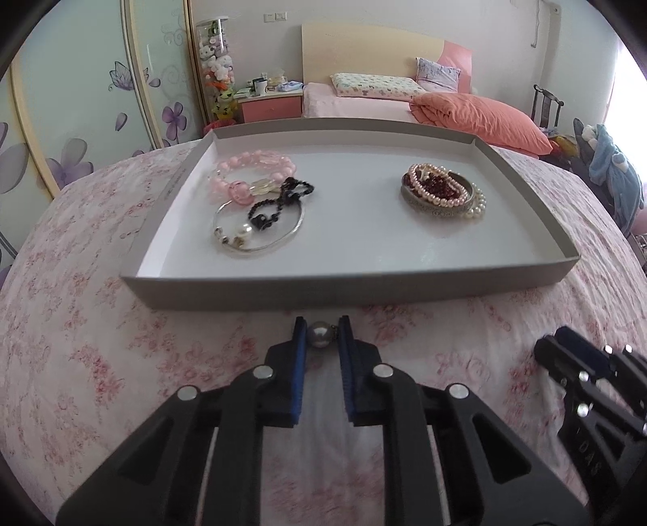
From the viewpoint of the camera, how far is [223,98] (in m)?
1.469

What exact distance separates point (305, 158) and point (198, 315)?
0.178 m

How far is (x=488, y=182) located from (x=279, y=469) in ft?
1.020

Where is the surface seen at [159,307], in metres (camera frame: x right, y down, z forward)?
(-0.102, 0.027, 0.129)

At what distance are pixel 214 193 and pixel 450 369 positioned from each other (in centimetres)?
22.3

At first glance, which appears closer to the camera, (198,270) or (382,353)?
(382,353)

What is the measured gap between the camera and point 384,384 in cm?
7.2

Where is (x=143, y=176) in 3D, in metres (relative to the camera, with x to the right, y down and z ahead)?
(-0.230, -0.113, 0.244)

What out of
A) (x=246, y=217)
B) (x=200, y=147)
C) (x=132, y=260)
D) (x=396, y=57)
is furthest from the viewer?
(x=396, y=57)

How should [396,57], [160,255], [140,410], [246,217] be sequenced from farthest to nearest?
[396,57], [246,217], [160,255], [140,410]

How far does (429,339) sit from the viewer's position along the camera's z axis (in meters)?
0.123

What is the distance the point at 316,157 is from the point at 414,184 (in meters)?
0.104

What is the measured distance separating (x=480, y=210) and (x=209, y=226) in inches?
8.79

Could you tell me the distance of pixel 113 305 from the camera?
0.132 meters

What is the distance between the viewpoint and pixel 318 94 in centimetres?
137.2

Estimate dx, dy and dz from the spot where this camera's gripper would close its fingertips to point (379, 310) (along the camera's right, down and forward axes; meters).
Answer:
(0.032, -0.009, 0.004)

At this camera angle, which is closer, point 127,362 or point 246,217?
point 127,362

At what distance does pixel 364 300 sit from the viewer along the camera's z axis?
12.6 cm

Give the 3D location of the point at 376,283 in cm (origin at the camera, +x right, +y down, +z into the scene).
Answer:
(2.5, 0.9, 11.3)

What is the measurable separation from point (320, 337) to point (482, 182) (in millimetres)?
240

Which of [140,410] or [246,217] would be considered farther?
[246,217]

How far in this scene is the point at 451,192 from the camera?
0.574 ft

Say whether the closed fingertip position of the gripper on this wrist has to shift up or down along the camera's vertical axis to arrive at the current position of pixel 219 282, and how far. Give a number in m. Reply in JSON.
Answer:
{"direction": "up", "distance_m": 0.026}

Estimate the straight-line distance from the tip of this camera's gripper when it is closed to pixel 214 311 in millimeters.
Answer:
63

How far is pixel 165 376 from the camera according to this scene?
10.7cm

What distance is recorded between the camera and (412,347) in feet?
0.394

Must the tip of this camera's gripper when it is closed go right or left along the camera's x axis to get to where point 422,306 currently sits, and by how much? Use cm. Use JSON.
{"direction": "right", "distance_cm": 5.8}
